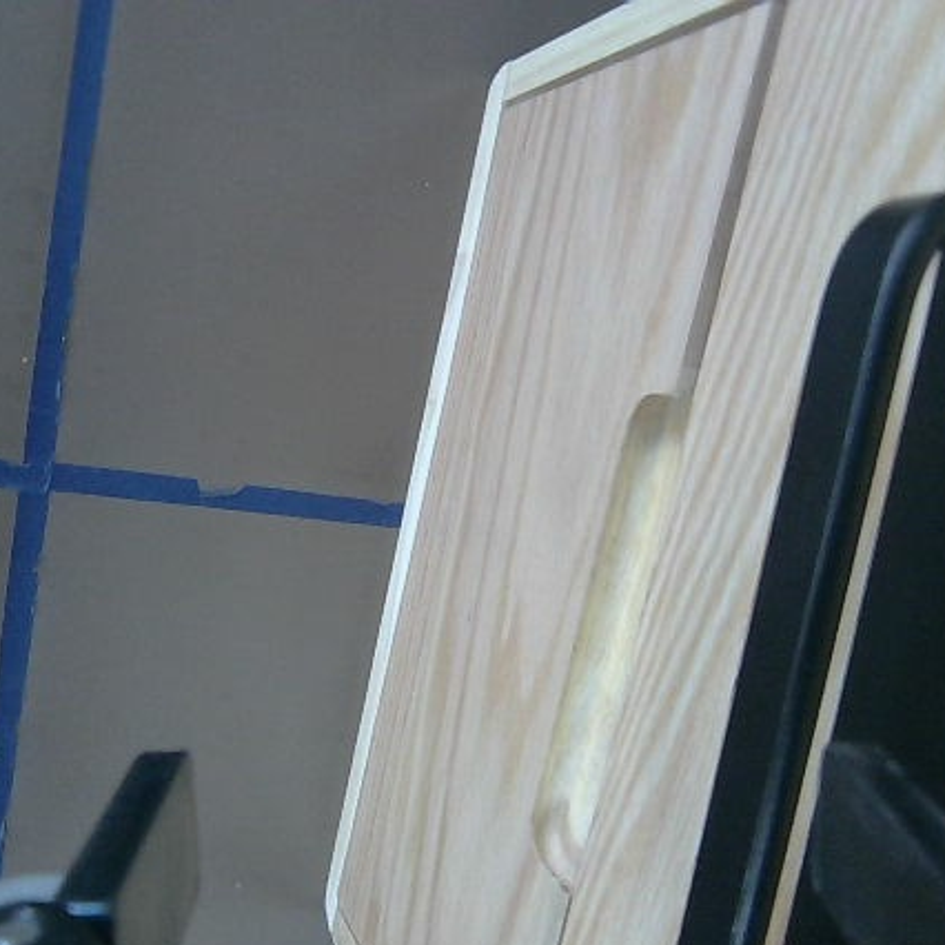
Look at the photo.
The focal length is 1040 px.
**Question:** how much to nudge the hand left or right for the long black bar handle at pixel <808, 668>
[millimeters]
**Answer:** right: 45

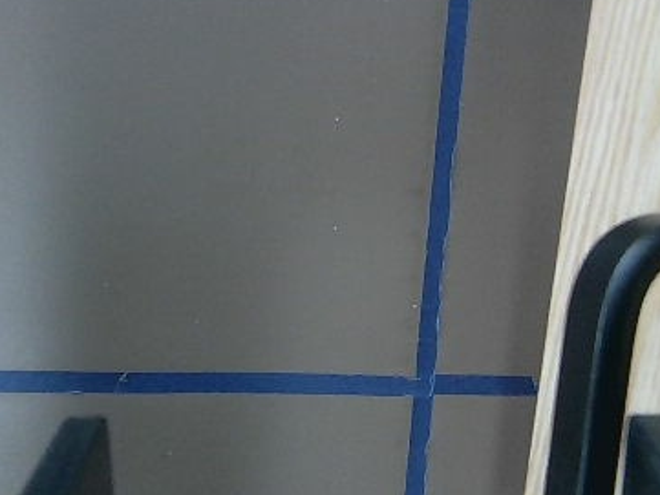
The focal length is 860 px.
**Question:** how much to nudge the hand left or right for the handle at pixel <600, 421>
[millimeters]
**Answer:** right: 38

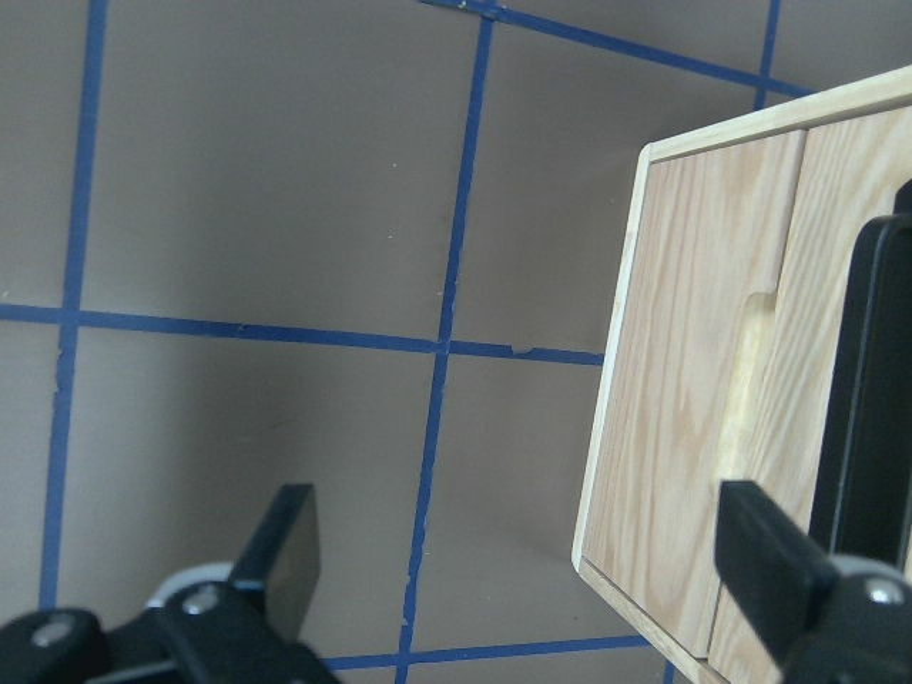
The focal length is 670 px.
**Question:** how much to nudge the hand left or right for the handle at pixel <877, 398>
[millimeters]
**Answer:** right: 152

